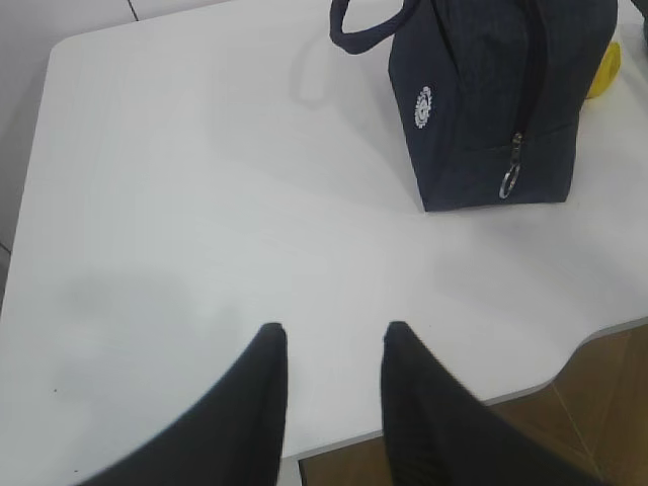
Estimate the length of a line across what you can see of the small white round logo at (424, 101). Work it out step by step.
Real span ≈ 3.7 cm
Edge pixels: (419, 128), (427, 87)
Span in the image = √((427 - 419)² + (128 - 87)²) = 42 px
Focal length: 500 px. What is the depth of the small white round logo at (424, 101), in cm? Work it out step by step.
Distance = focal length × real span / span in the image = 500 × 3.7 / 42 = 44.0 cm
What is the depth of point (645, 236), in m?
0.405
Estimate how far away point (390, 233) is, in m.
0.434
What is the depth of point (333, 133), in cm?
51.3
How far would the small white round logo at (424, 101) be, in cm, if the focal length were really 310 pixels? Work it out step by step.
Distance = focal length × real span / span in the image = 310 × 3.7 / 42 = 27.3 cm
